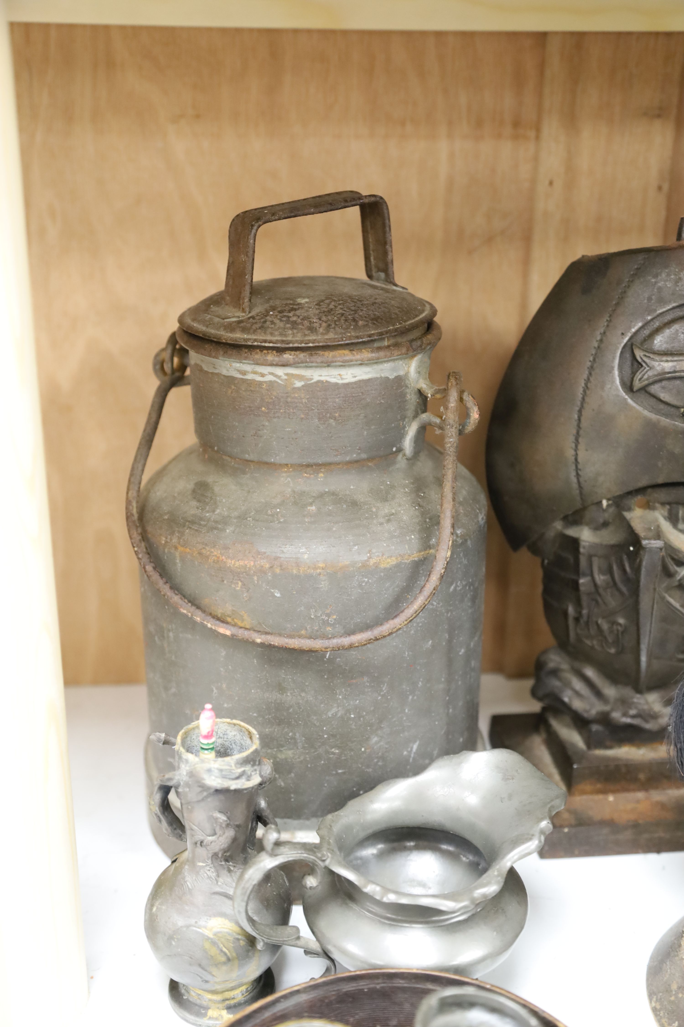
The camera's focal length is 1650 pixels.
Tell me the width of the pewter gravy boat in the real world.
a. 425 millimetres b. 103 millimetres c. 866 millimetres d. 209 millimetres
b

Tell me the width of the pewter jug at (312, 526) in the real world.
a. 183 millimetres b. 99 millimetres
a

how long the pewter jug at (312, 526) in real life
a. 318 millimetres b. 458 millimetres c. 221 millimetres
a

